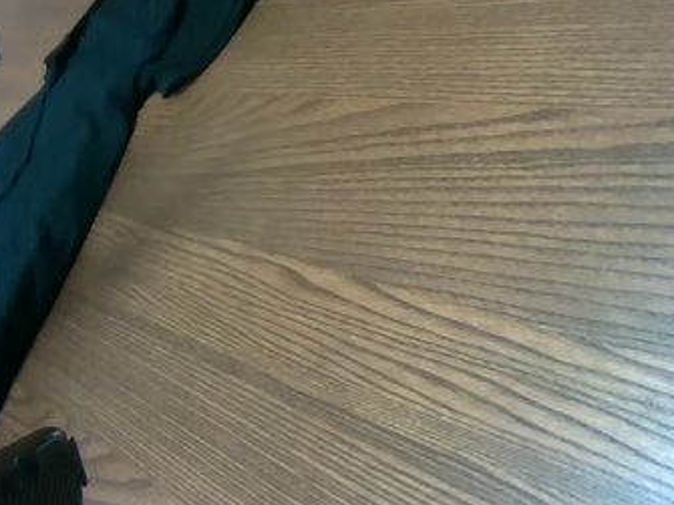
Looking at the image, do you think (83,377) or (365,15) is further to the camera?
(83,377)

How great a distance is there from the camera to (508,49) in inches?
15.22

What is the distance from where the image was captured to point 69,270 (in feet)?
1.95

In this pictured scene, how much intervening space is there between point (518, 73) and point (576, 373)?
180mm

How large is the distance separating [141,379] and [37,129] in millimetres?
322

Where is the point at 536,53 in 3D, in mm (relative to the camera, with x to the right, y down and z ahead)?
(118, -117, 372)

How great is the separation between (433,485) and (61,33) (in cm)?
73.6

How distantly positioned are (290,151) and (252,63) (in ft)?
0.38

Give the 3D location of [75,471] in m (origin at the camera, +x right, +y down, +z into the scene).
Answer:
(-0.038, 0.032, 0.100)

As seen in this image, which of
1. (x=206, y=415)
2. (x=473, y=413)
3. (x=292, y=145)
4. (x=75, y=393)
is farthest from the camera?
(x=75, y=393)

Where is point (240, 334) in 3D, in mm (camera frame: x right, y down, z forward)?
(-62, 54, 437)

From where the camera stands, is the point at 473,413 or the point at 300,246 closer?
the point at 473,413

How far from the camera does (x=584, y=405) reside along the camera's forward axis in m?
0.29

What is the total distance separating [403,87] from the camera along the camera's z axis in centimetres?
42.7

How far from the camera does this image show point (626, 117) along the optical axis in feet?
1.06

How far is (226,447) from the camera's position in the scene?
410mm

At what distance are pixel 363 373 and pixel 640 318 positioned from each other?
152 millimetres

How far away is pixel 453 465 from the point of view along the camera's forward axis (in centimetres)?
31.7

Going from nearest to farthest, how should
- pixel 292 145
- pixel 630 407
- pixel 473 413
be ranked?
pixel 630 407, pixel 473 413, pixel 292 145

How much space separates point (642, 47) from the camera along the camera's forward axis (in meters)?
0.33

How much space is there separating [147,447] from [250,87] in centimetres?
28.2

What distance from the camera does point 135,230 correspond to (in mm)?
556
